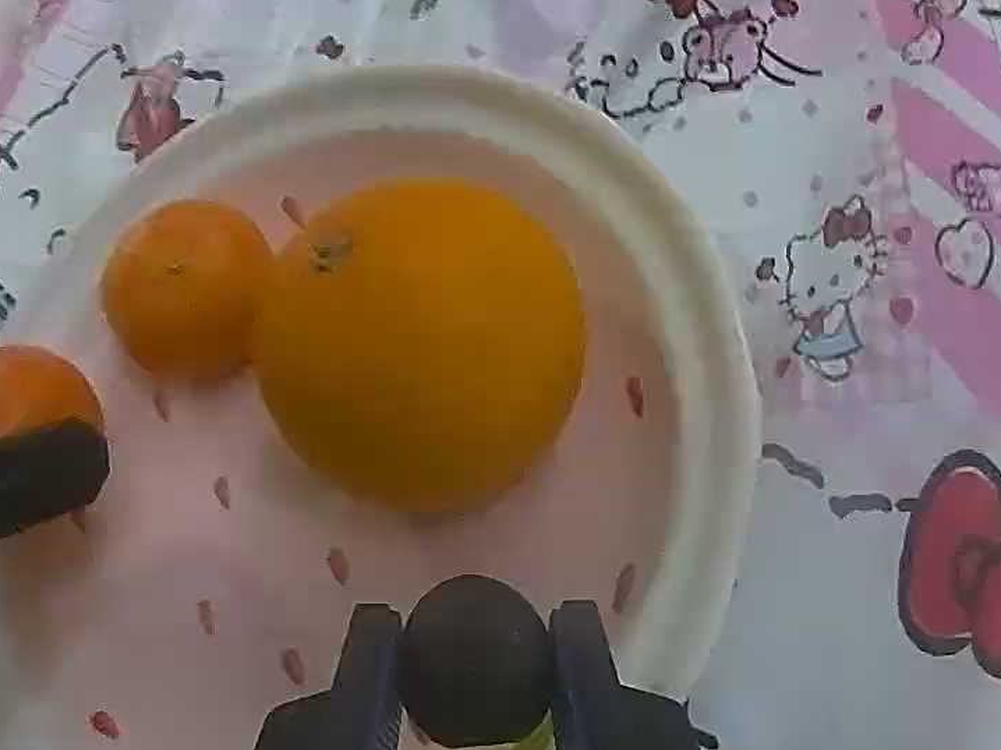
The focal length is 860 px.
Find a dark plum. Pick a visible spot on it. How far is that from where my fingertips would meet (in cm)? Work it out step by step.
Where the fingertips would meet: pixel (481, 652), depth ≈ 12.9 cm
Dark plum: pixel (477, 658), depth ≈ 10.8 cm
Ahead = object depth − fingertip depth = 10.8 − 12.9 = -2.1 cm
Right of the fingertips ≈ -0.1 cm
Down from the fingertips ≈ -0.5 cm
Distance = √(ahead² + right² + down²) = √((-2.1)² + (-0.1)² + (-0.5)²) = 2.2 cm
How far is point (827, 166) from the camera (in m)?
0.163
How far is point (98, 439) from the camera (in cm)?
16.9
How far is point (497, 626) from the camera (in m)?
0.111
